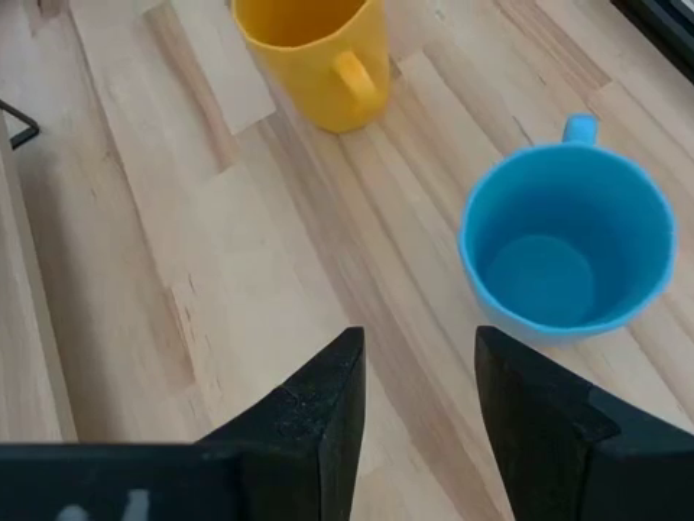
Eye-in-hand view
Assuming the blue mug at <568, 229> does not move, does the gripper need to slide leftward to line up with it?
No.
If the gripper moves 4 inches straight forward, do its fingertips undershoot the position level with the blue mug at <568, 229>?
Yes.
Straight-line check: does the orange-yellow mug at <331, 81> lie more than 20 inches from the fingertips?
No.
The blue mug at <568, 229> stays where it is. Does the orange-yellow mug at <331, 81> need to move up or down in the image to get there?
Down.
